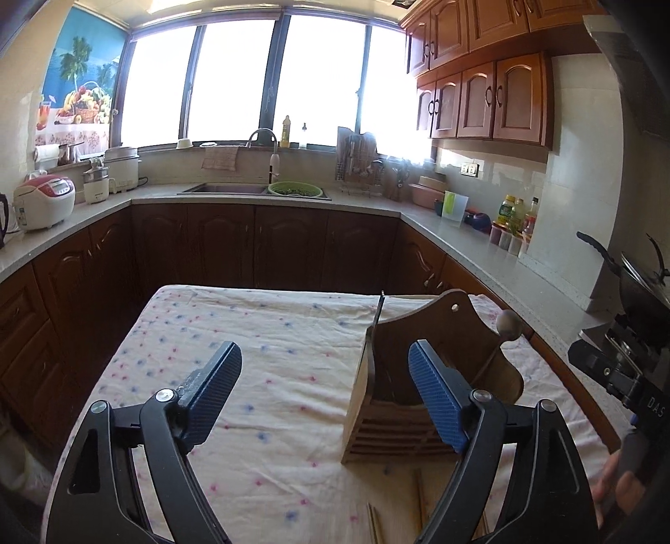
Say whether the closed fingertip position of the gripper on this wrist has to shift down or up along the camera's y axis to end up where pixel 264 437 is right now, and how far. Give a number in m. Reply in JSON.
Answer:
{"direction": "down", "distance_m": 0.142}

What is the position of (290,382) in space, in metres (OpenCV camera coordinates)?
(-0.042, 0.141, 0.315)

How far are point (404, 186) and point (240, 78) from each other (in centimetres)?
143.9

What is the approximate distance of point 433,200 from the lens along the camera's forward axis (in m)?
1.457

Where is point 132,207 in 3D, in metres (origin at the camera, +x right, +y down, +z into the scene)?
(-1.001, -0.354, 1.064)

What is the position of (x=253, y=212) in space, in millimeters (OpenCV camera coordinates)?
(-327, -294, 1168)

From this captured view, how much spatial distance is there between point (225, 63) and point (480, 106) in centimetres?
174.8

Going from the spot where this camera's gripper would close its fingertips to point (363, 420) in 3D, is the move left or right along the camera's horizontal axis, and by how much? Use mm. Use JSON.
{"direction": "right", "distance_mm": 32}

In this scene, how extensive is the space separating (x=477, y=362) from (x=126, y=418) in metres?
0.267

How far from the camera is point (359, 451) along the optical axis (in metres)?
0.202

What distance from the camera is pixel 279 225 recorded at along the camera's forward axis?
3.975ft

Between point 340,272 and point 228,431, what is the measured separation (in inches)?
45.27

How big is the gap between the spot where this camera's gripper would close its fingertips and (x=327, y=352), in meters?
0.256

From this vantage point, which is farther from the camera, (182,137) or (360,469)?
(182,137)

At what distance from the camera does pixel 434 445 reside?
191 millimetres

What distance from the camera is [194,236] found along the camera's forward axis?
3.875ft

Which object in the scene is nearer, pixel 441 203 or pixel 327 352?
pixel 327 352

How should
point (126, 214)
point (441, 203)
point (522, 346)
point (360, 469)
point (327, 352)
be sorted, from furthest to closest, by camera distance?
point (441, 203)
point (126, 214)
point (522, 346)
point (327, 352)
point (360, 469)

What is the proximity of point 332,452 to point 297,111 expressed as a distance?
6.343 ft

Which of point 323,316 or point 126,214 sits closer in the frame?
point 323,316

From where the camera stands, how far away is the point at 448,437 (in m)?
0.064

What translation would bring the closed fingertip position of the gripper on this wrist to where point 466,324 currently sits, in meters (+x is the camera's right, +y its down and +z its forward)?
(0.129, 0.009, 0.072)

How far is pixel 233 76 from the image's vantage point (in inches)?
55.60

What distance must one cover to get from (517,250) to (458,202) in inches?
15.20

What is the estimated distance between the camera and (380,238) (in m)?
1.285

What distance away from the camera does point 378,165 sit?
144.3 cm

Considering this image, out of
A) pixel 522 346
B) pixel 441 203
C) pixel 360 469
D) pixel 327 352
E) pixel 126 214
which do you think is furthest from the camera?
pixel 441 203
